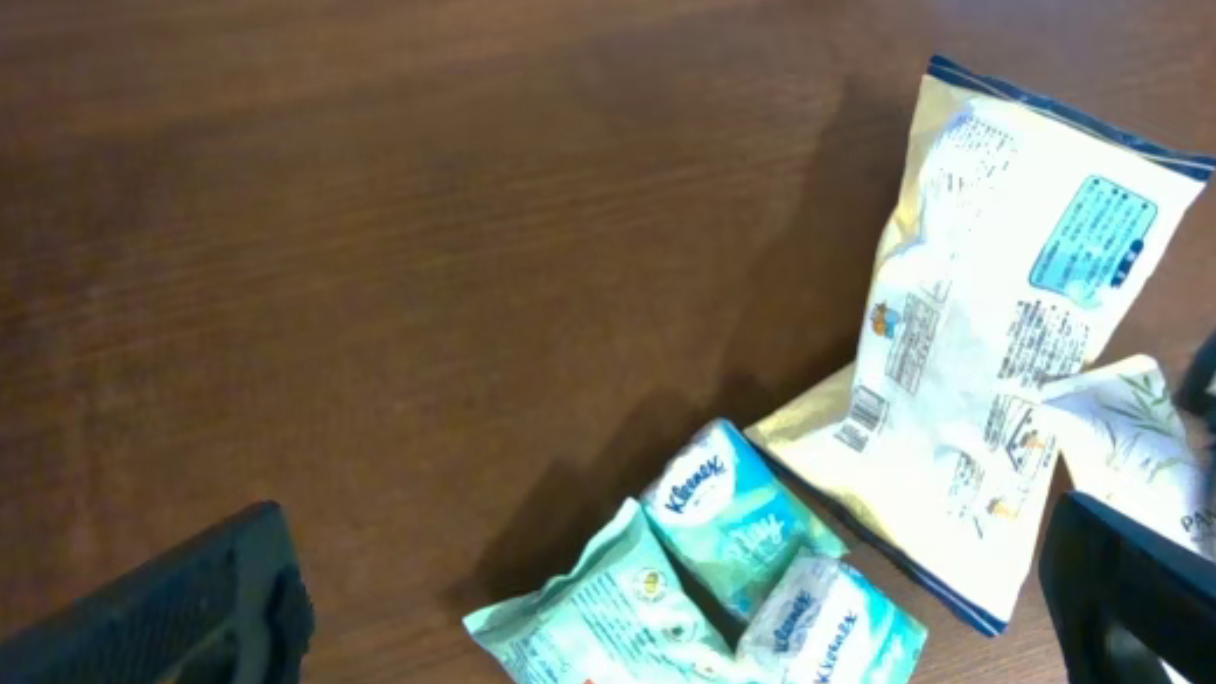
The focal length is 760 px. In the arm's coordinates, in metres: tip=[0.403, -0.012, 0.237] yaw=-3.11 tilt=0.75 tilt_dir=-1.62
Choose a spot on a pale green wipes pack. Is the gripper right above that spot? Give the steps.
Pale green wipes pack: at (608, 631)
Spot straight below the gripper: (629, 514)
Error right in the image ≈ -0.007 m
Error up in the image ≈ -0.043 m
Image right, in the arm's axes = (cos(yaw), sin(yaw)) = (cos(-3.11), sin(-3.11)) = (-1.000, -0.032)
Image up, in the arm's axes = (-sin(yaw), cos(yaw)) = (0.032, -1.000)
Move = error right · image right + error up · image up = -0.007 · (-1.000, -0.032) + (-0.043) · (0.032, -1.000) = (0.006, 0.043) m
Target = tip + move = (0.403, -0.012) + (0.006, 0.043) = (0.409, 0.031) m
Distance to move = √(0.006² + 0.043²) = 0.043 m
Lined up (within 0.02 m)? 0.043 ≥ 0.02, so no
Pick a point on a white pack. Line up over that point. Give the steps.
White pack: at (1042, 204)
Spot straight below the gripper: (629, 514)
Error right in the image ≈ 0.179 m
Error up in the image ≈ 0.132 m
Image right, in the arm's axes = (cos(yaw), sin(yaw)) = (cos(-3.11), sin(-3.11)) = (-1.000, -0.032)
Image up, in the arm's axes = (-sin(yaw), cos(yaw)) = (0.032, -1.000)
Move = error right · image right + error up · image up = 0.179 · (-1.000, -0.032) + 0.132 · (0.032, -1.000) = (-0.175, -0.138) m
Target = tip + move = (0.403, -0.012) + (-0.175, -0.138) = (0.228, -0.150) m
Distance to move = √((-0.175)² + (-0.138)²) = 0.223 m
Lined up to begin with (within 0.02 m)? 0.223 ≥ 0.02, so no
